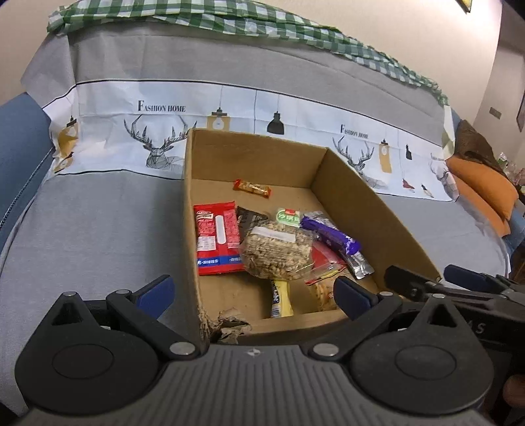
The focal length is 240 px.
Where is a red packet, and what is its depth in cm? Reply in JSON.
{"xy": [217, 241], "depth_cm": 31.5}
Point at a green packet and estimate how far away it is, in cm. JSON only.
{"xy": [289, 217], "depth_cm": 38.3}
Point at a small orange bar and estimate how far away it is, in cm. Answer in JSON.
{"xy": [253, 188], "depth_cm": 45.6}
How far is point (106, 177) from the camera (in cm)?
41.8
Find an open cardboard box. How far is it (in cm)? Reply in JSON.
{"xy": [371, 200], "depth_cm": 36.8}
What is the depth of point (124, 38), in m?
0.417
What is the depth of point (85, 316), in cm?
6.7
